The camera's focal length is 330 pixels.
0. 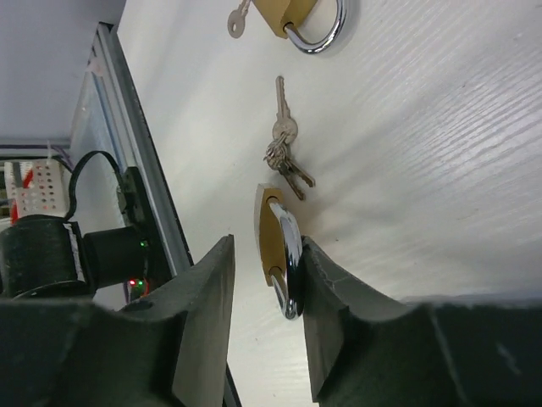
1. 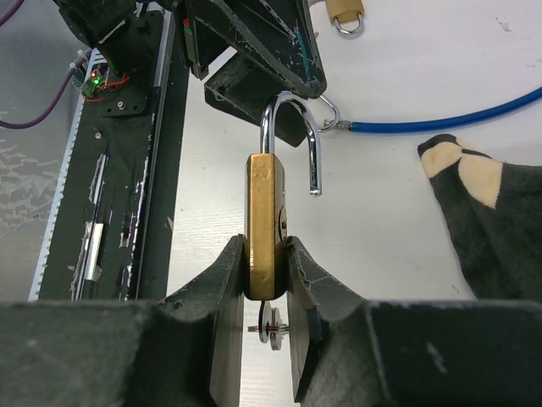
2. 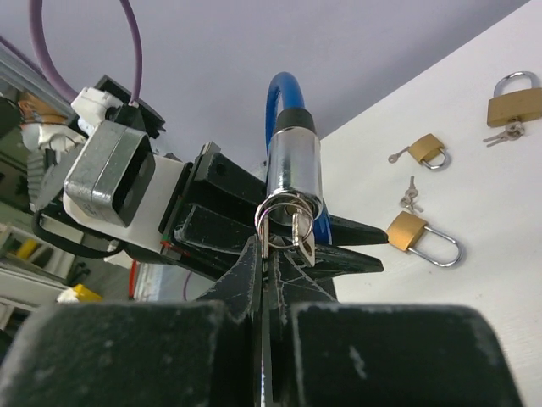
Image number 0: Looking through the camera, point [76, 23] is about 437mm away.
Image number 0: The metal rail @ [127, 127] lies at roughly 411mm from the camera.
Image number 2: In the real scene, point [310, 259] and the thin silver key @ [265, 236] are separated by 20mm, point to point.
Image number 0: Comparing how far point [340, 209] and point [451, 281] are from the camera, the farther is point [340, 209].
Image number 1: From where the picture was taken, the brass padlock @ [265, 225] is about 113mm away.
